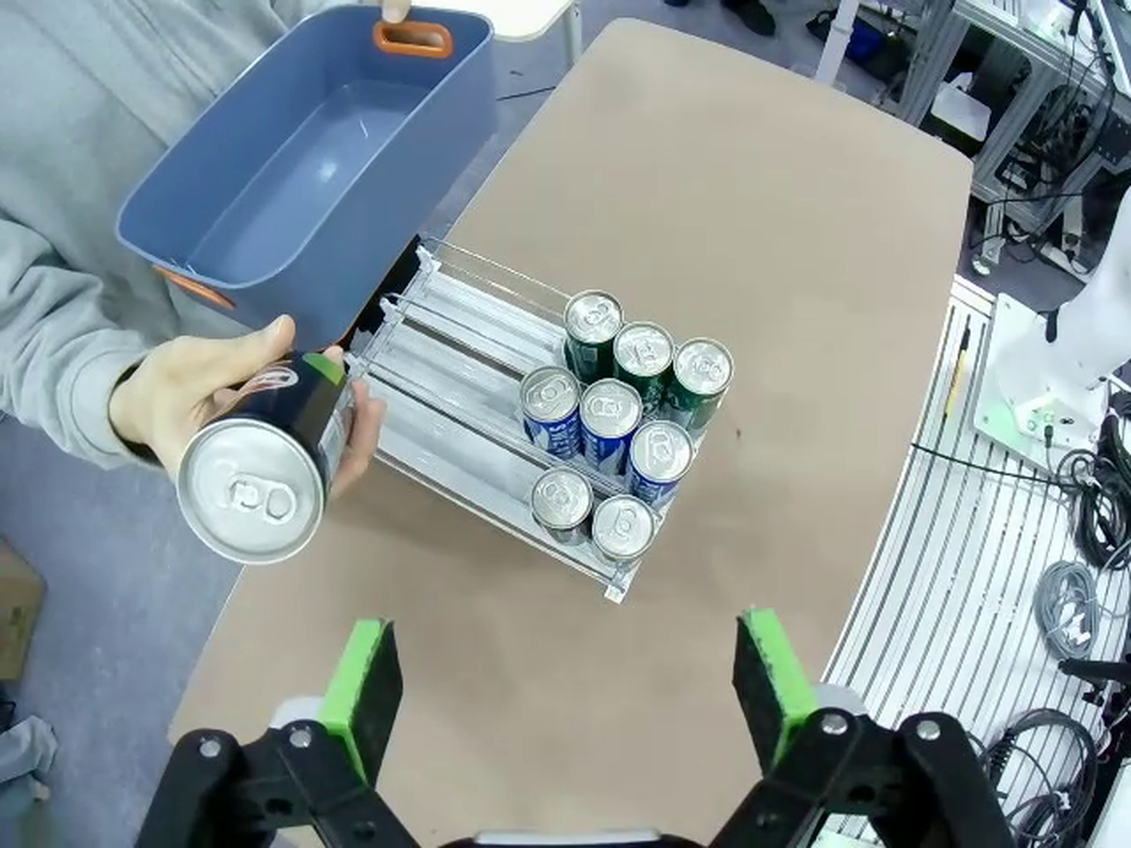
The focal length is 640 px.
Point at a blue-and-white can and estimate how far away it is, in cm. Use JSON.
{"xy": [548, 393], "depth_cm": 52.8}
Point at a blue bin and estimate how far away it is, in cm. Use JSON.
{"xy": [292, 195], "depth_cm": 48.9}
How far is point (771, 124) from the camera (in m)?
0.78
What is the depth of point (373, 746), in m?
0.11
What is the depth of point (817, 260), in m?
0.71
